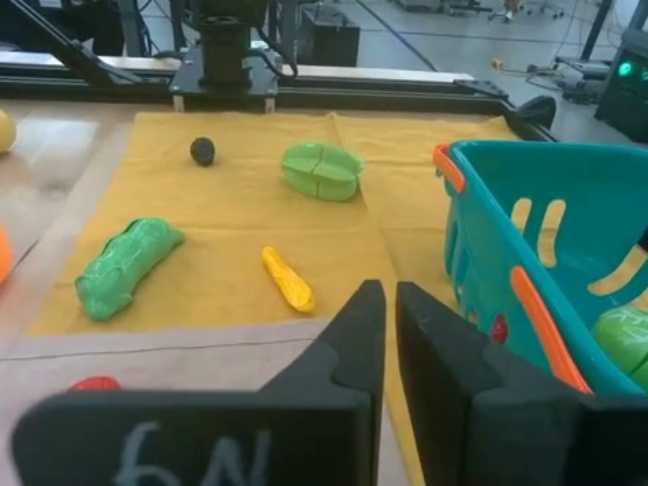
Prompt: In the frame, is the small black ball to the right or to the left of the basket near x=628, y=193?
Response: left

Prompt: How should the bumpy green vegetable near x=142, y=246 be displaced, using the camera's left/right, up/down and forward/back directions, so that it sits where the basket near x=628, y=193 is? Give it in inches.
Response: right by 12.8 inches, up by 1.4 inches, forward by 0.8 inches

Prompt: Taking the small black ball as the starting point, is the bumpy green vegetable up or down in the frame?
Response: down

